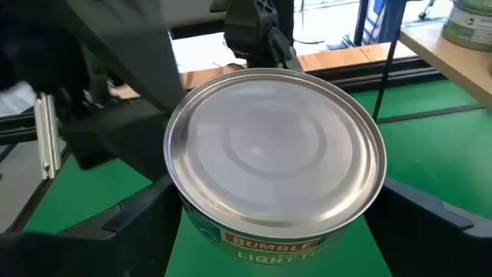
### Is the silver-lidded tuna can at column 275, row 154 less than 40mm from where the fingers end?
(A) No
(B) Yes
(B)

